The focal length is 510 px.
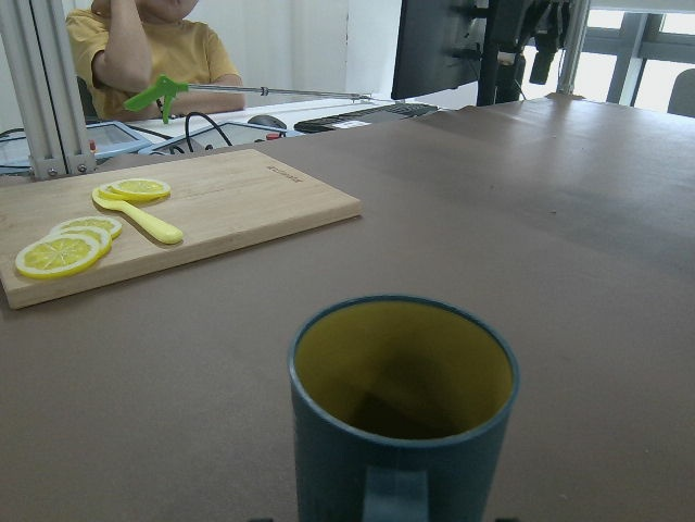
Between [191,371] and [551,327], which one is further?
[551,327]

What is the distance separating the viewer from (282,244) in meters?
0.477

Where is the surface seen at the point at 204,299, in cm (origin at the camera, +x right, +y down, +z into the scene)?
(-11.0, 2.7, 38.8)

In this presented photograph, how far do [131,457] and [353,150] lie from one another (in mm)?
596

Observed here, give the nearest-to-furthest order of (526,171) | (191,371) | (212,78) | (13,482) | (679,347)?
(13,482), (191,371), (679,347), (526,171), (212,78)

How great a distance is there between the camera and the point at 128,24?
1.285 metres

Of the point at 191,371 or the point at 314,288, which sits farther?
the point at 314,288

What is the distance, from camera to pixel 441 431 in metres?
0.229

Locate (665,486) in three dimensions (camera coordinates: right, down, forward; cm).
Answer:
(15.9, 11.1, 25.1)

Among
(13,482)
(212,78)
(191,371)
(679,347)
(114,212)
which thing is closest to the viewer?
(13,482)

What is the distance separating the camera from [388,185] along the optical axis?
641 millimetres

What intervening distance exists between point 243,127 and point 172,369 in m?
0.962

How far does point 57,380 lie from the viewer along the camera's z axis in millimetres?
303

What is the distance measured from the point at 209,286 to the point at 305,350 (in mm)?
231

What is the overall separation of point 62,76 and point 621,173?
735 mm

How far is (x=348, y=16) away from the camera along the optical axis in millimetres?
2305

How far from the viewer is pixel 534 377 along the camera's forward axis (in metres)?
0.321

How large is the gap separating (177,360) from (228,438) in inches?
3.07

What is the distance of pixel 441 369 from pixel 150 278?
282mm

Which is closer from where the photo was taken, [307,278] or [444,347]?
[444,347]

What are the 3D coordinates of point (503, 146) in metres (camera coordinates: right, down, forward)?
(0.256, -0.194, 0.834)

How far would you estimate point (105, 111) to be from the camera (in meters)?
1.395

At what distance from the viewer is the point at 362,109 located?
1.585 m
